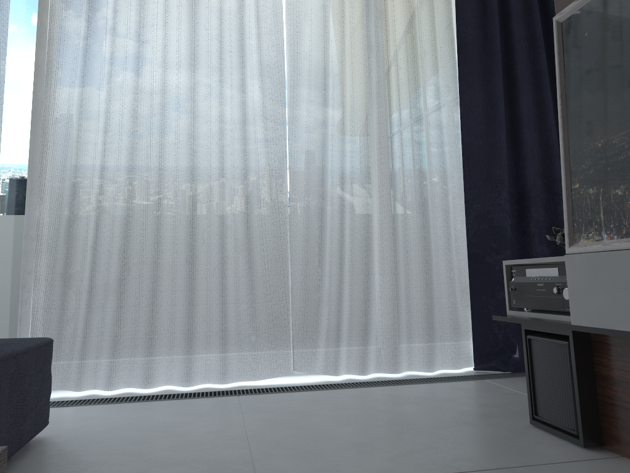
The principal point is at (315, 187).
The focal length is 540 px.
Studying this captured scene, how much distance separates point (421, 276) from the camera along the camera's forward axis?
8.65ft

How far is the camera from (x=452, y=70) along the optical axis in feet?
9.40

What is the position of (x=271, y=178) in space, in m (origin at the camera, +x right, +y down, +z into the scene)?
(-0.21, -0.04, 2.60)

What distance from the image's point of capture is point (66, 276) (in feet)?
7.64

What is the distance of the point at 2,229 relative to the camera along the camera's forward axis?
249cm

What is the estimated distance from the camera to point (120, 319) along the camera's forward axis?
7.71 feet

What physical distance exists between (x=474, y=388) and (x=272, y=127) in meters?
1.47

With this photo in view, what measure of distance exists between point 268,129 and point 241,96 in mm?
201

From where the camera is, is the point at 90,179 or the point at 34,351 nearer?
the point at 34,351

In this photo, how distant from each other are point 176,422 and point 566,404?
1211mm

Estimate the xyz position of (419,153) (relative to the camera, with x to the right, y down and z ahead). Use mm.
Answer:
(524, -171, 2716)

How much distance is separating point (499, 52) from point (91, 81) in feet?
6.73

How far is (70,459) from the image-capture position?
145 cm

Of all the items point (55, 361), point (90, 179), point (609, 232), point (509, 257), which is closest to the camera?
point (609, 232)

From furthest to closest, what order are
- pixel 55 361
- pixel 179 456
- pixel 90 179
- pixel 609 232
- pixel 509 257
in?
1. pixel 509 257
2. pixel 90 179
3. pixel 55 361
4. pixel 179 456
5. pixel 609 232

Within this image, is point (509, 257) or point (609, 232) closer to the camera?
point (609, 232)

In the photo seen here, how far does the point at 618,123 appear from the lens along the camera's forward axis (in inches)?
52.8

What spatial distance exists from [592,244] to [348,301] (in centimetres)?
138

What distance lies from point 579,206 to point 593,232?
3.5 inches

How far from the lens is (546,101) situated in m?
2.88

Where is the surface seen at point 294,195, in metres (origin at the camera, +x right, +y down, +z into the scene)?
(-0.10, 0.04, 2.60)

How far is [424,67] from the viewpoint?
9.49ft

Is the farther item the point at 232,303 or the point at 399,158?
the point at 399,158
